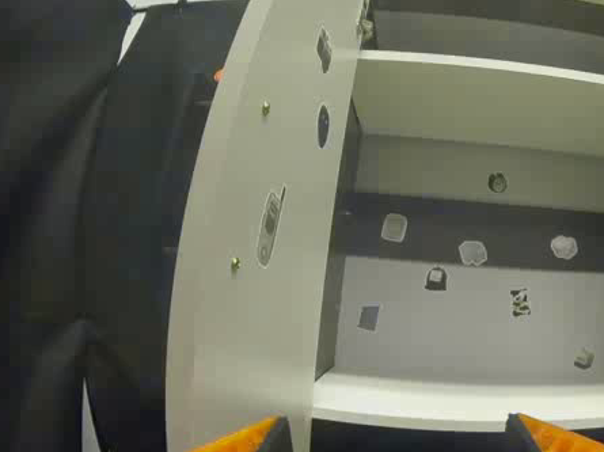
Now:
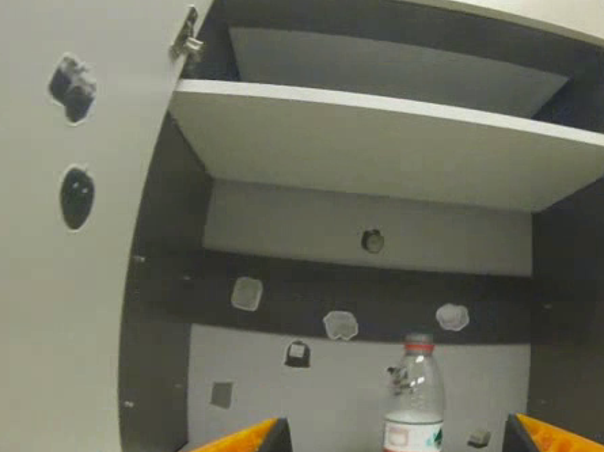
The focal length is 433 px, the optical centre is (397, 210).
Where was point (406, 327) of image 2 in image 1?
[526, 255]
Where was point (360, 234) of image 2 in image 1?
[487, 177]
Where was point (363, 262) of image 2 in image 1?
[489, 200]
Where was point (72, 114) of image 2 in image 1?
[323, 67]
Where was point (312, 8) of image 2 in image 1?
out of view
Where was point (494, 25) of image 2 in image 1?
[590, 7]
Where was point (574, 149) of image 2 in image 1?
out of view
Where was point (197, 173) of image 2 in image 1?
[355, 127]
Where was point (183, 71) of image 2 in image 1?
[362, 44]
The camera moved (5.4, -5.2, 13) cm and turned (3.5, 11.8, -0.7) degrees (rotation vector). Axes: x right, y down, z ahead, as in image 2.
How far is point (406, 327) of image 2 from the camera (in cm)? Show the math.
Same point in image 1: (526, 255)
Lens distortion: too large to triangulate
Depth by eye ≈ 56.8 cm
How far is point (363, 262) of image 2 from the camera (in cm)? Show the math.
Same point in image 1: (489, 200)
Lens distortion: too large to triangulate
Depth by eye ≈ 58.3 cm
